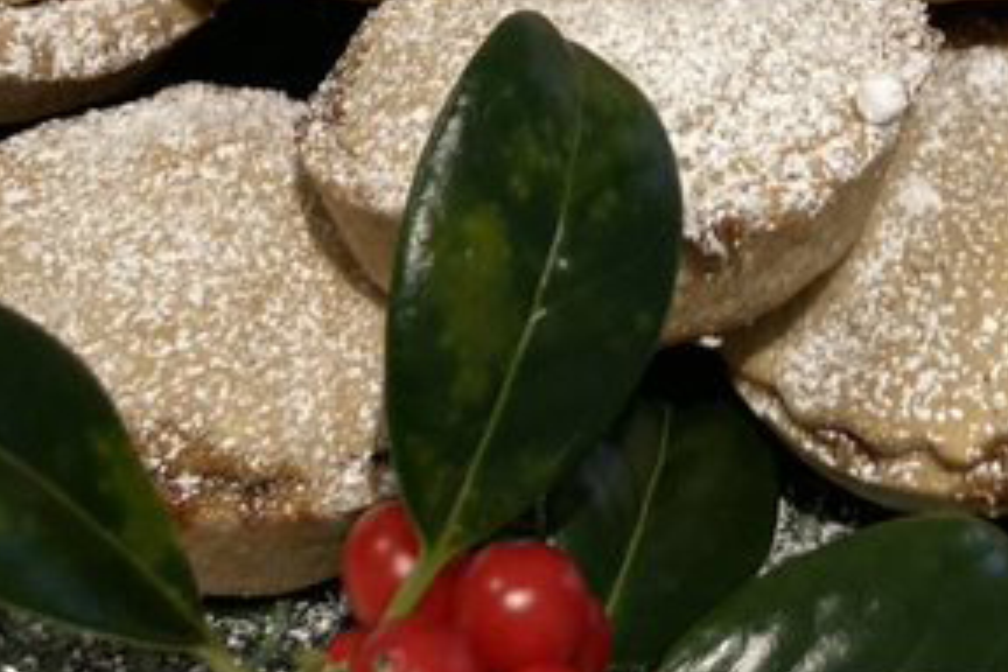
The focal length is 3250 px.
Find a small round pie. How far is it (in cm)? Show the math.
Location: (701, 64)
Opposite edges: (323, 85), (904, 113)
Size in pixels = √((904 − 323)² + (113 − 85)²) = 582 px
Actual size ≈ 6.6 cm
Distance = focal length × actual size / size in pixels = 3250 × 6.6 / 582 = 36.9 cm
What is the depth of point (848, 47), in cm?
37.1
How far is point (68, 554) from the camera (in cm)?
33.0
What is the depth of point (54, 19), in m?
0.400
